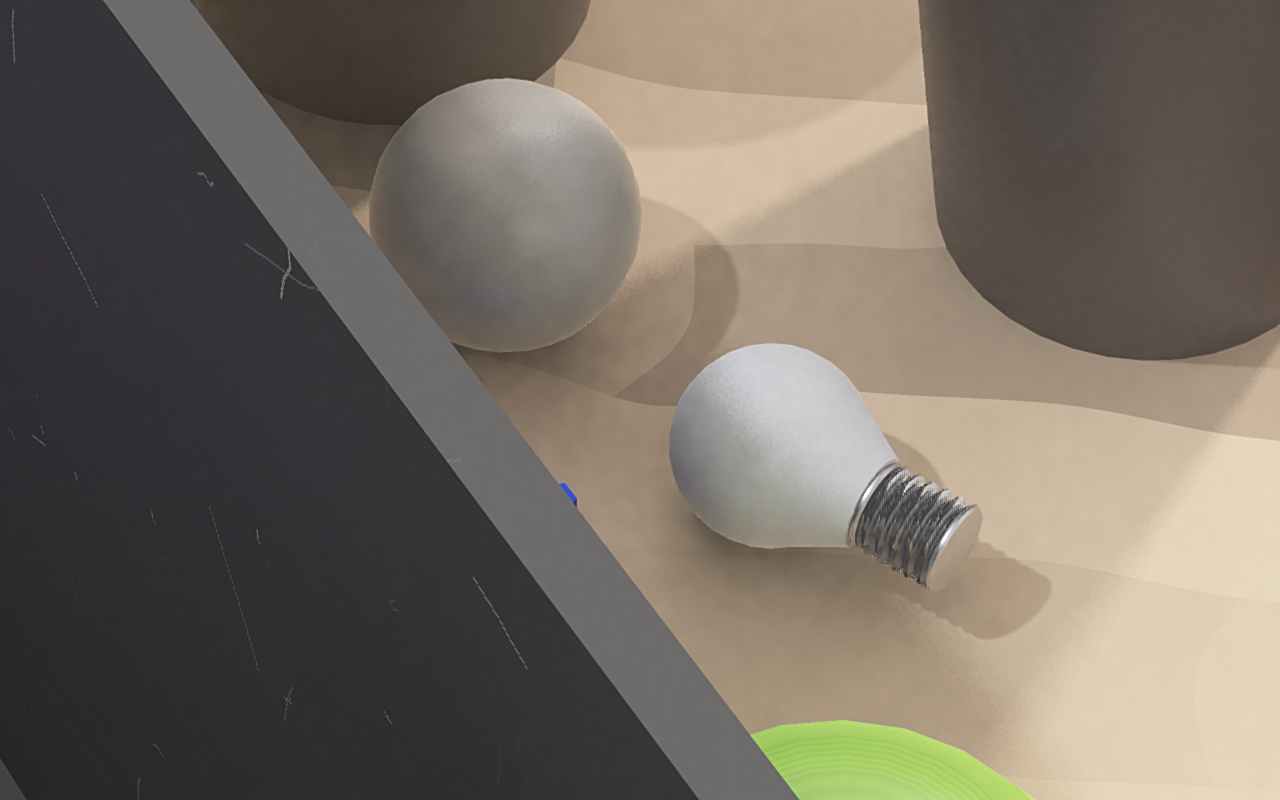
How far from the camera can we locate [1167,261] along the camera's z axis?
1.919 feet

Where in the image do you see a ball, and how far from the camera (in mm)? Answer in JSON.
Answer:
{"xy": [507, 213], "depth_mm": 578}

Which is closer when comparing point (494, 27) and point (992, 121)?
point (992, 121)

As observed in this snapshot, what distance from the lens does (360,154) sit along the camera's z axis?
632 millimetres

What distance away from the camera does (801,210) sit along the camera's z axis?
0.626 metres

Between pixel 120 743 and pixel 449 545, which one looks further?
pixel 120 743

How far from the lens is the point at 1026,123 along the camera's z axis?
0.569 meters

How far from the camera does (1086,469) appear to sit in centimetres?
59.5

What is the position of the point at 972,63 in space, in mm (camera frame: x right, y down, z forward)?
(46, -47, 570)

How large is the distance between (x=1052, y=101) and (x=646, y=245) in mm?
83

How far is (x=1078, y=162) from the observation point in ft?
1.869

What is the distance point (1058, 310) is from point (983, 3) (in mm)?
64

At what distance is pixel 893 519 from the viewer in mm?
567

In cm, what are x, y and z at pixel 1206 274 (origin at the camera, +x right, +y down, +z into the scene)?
(8.1, -1.8, 58.9)

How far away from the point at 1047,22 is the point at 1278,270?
0.069 m

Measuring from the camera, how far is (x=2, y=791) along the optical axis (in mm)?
557

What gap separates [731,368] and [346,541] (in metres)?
0.220

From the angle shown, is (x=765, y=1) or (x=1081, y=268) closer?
(x=1081, y=268)
